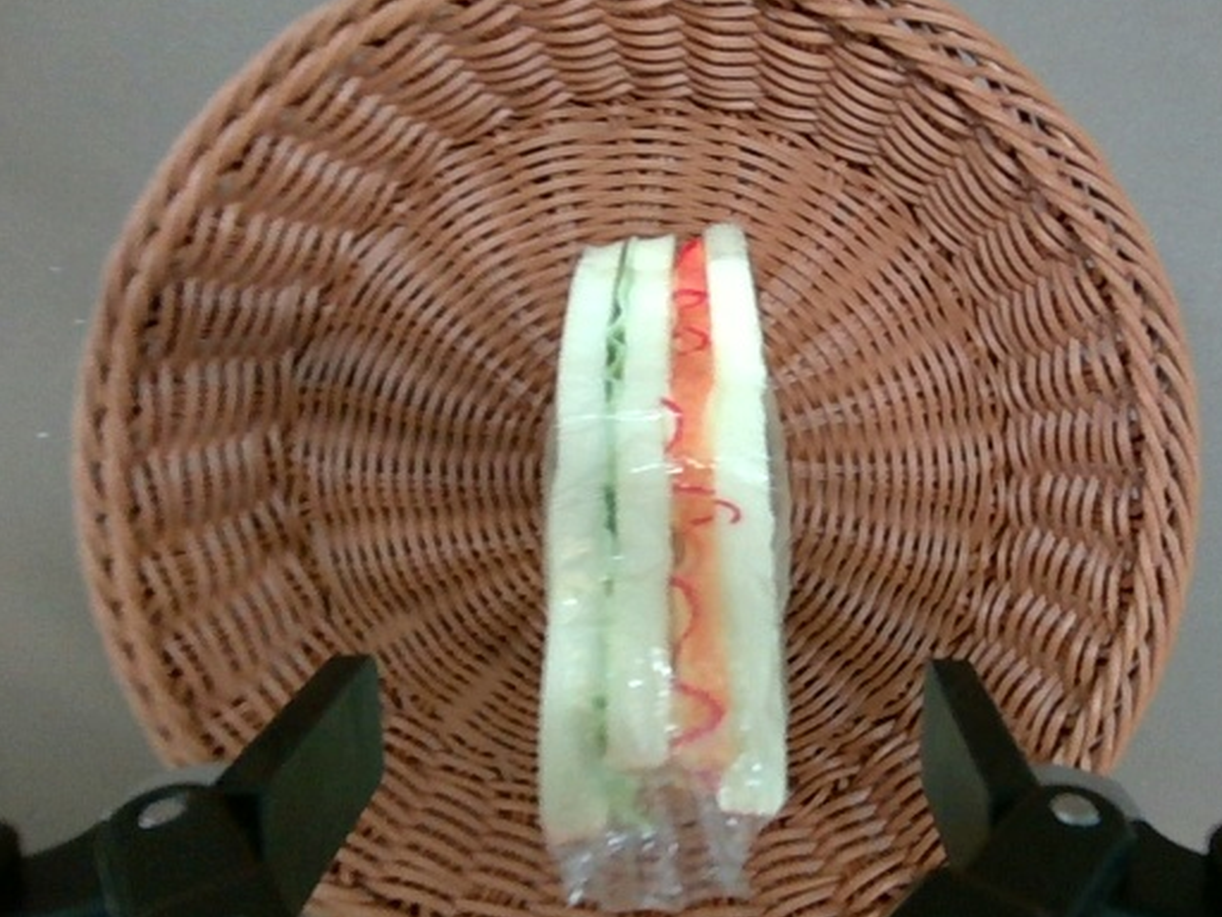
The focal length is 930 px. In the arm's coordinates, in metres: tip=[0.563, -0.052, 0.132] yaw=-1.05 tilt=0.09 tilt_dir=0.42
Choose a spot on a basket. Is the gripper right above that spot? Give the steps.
Basket: pixel (318, 392)
Spot straight below the gripper: (664, 633)
Gap right in the image ~ -0.110 m
Gap up in the image ~ 0.040 m
Image right, in the arm's axes = (cos(yaw), sin(yaw)) = (cos(-1.05), sin(-1.05)) = (0.498, -0.867)
Image up, in the arm's axes = (-sin(yaw), cos(yaw)) = (0.867, 0.498)
Move = gap right * image right + gap up * image up = -0.110 * (0.498, -0.867) + 0.040 * (0.867, 0.498) = (-0.020, 0.115) m
Goal = tip + move = (0.563, -0.052) + (-0.020, 0.115) = (0.543, 0.063) m
Distance to move = sqrt((-0.020)**2 + 0.115**2) = 0.117 m
Lined up (within 0.02 m)? 0.117 >= 0.02, so no
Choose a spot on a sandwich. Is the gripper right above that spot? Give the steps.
Sandwich: pixel (667, 557)
Spot straight below the gripper: (664, 633)
Gap right in the image ~ 0.000 m
Gap up in the image ~ 0.013 m
Image right, in the arm's axes = (cos(yaw), sin(yaw)) = (cos(-1.05), sin(-1.05)) = (0.498, -0.867)
Image up, in the arm's axes = (-sin(yaw), cos(yaw)) = (0.867, 0.498)
Move = gap right * image right + gap up * image up = 0.000 * (0.498, -0.867) + 0.013 * (0.867, 0.498) = (0.011, 0.006) m
Goal = tip + move = (0.563, -0.052) + (0.011, 0.006) = (0.574, -0.046) m
Distance to move = sqrt(0.011**2 + 0.006**2) = 0.013 m
Lined up (within 0.02 m)? 0.013 < 0.02, so yes
